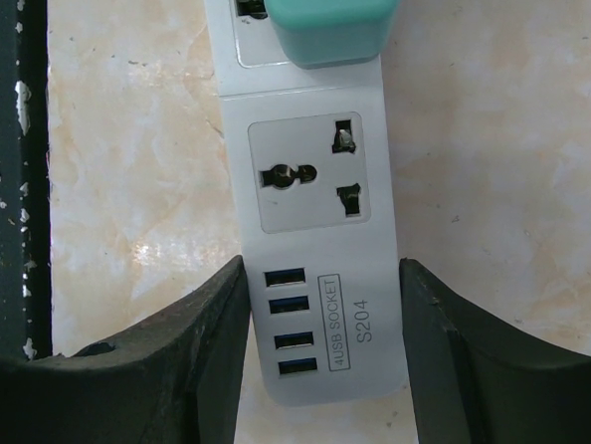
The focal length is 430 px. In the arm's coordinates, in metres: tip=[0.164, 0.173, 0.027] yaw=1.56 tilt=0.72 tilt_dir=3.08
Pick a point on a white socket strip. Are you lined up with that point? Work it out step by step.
White socket strip: pixel (308, 196)
Spot straight below the gripper: (331, 267)
Error right in the image ≈ -0.007 m
Error up in the image ≈ 0.026 m
Image right, in the arm's axes = (cos(yaw), sin(yaw)) = (cos(1.56), sin(1.56)) = (0.011, 1.000)
Image up, in the arm's axes = (-sin(yaw), cos(yaw)) = (-1.000, 0.011)
Move = error right × image right + error up × image up = -0.007 × (0.011, 1.000) + 0.026 × (-1.000, 0.011) = (-0.026, -0.007) m
Goal = tip + move = (0.164, 0.173) + (-0.026, -0.007) = (0.138, 0.166) m
Length of the move = √((-0.026)² + (-0.007)²) = 0.027 m
Lined up (within 0.02 m)? 0.027 ≥ 0.02, so no
